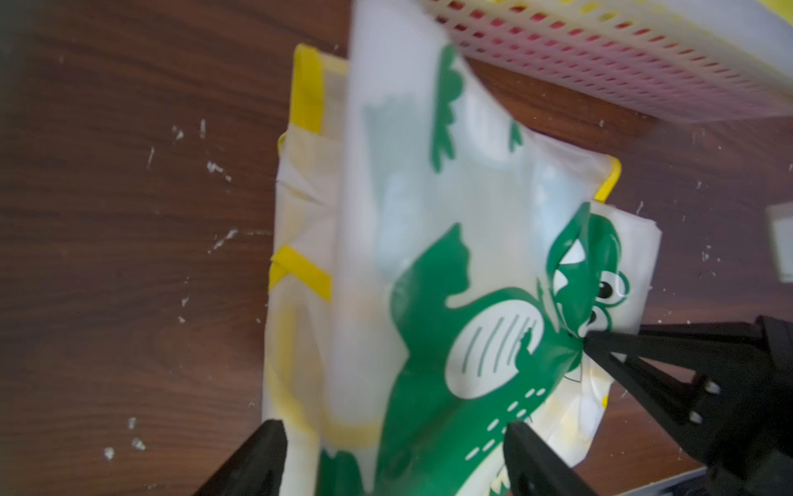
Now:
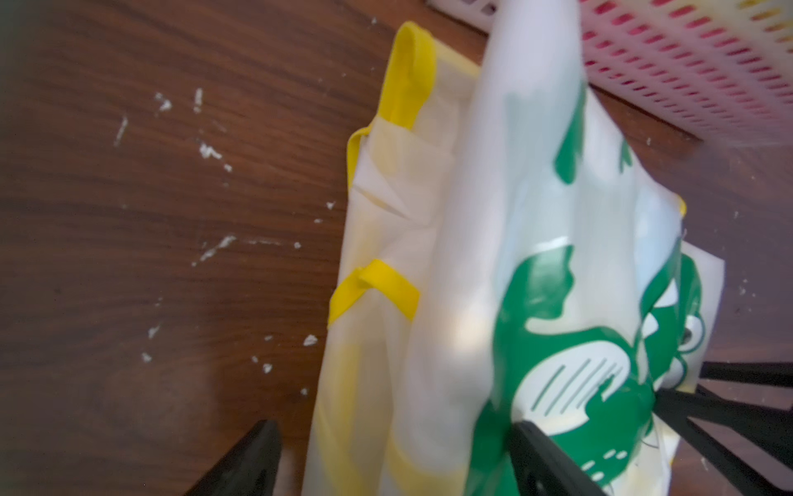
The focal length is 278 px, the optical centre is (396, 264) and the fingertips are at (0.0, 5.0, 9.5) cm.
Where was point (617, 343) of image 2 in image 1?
[525, 299]
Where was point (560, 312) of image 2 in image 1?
[467, 283]
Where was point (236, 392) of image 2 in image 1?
[246, 345]
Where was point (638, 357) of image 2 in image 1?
[546, 307]
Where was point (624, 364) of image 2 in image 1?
[537, 316]
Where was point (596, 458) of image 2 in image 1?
[519, 399]
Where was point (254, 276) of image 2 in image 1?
[253, 259]
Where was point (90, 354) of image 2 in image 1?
[144, 317]
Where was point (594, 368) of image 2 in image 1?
[509, 324]
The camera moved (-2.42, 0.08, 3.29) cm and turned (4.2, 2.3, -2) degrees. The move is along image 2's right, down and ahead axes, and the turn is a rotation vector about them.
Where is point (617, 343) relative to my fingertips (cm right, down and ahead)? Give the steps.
Same point in image 1: (525, 299)
Lens distortion: small
With the camera's turn undone = (525, 299) rotated by (-4.2, -2.3, 2) degrees = (512, 323)
Disparity in x = 512 − 617 = -105 px
Pixels from centre = 512 − 396 = 116 px
Depth = (focal length × move right − pixels from centre × move ahead) ÷ disparity = (278 × (-2.42) − 116 × 3.29) ÷ (-105) = (-672.76 − 381.64) ÷ (-105) = -1054.4 ÷ (-105) = 10.0 cm
Right of the camera ≈ 7.9 cm
Down from the camera ≈ 2.7 cm
Offset = (right, down, depth) − fingertips = (7.9, 2.7, 10.0) − (0.0, 5.0, 9.5) = (7.9, -2.3, 0.5) cm
Is that point where the fingertips would close? no
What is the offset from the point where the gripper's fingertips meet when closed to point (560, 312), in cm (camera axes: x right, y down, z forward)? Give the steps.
Same point in image 1: (467, 283)
Lens distortion: small
With the camera's turn undone = (467, 283) rotated by (-4.2, -2.3, 2) degrees = (455, 306)
Disparity in x = 455 − 560 = -105 px
Pixels from centre = 455 − 396 = 59 px
Depth = (focal length × move right − pixels from centre × move ahead) ÷ disparity = (278 × (-2.42) − 59 × 3.29) ÷ (-105) = (-672.76 − 194.11) ÷ (-105) = -866.87 ÷ (-105) = 8.3 cm
Right of the camera = (x − centre x) × depth ÷ focal length = (560 − 396) × 8.3 ÷ 278 = 4.9 cm
Down from the camera = (y − centre y) × depth ÷ focal length = (312 − 264) × 8.3 ÷ 278 = 1.4 cm
Offset = (right, down, depth) − fingertips = (4.9, 1.4, 8.3) − (0.0, 5.0, 9.5) = (4.9, -3.6, -1.2) cm
Is that point where the fingertips would close? no
